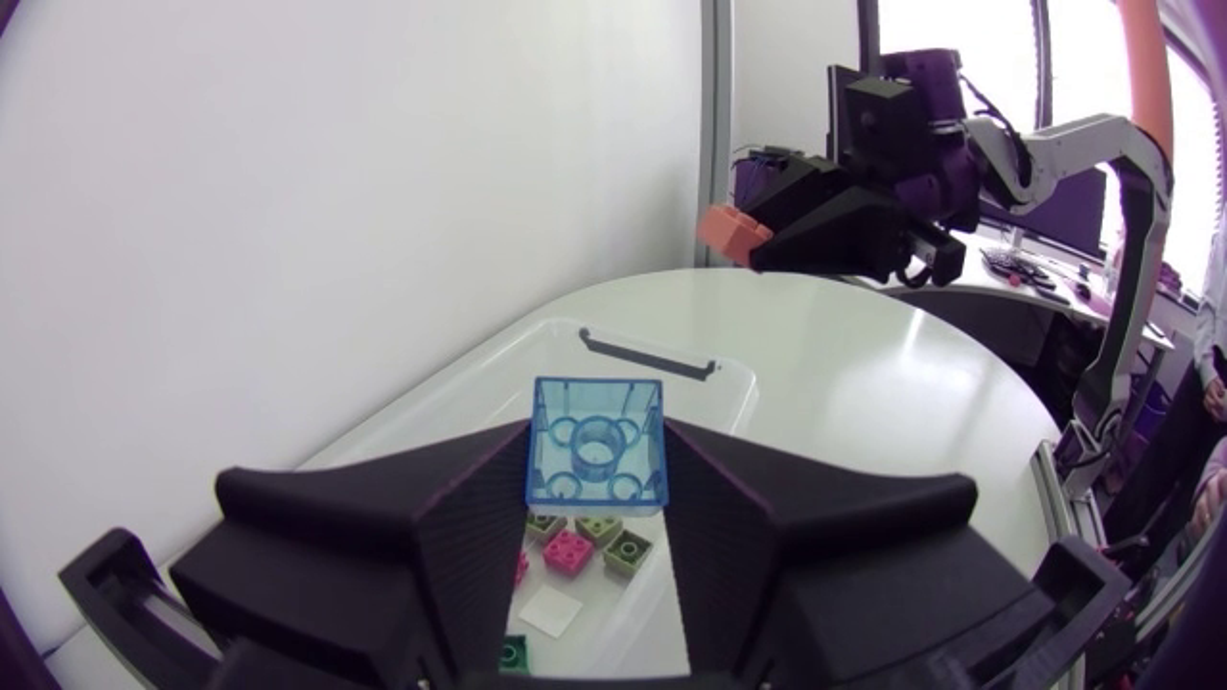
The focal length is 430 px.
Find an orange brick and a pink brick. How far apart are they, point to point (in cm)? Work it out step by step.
Orange brick: at (727, 232), depth ≈ 21.0 cm
Pink brick: at (570, 552), depth ≈ 32.5 cm
Gap in the image plane ≈ 25.7 cm
Depth gap = 32.5 - 21.0 = 11.5 cm
Distance = sqrt(gap in the image plane^2 + depth gap^2) = sqrt(25.7^2 + 11.5^2) = 28.2 cm
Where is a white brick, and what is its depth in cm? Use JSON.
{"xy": [549, 608], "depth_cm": 29.6}
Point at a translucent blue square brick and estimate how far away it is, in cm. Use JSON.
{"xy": [597, 447], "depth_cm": 9.3}
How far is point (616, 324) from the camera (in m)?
0.747
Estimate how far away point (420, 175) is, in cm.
54.2
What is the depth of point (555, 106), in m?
0.756
